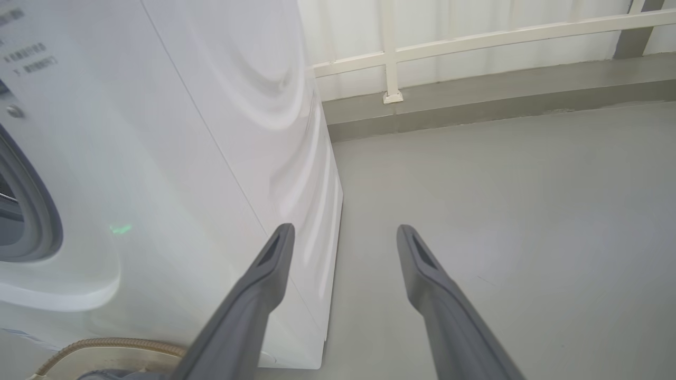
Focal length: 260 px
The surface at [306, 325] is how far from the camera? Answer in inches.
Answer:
~13.0in.
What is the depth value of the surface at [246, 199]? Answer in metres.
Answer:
~0.219m.
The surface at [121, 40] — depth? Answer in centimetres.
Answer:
~12.0cm.
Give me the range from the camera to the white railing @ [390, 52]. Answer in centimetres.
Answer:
~83.4cm.
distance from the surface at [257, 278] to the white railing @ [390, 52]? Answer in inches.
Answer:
~36.1in.
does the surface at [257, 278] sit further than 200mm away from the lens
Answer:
Nope.
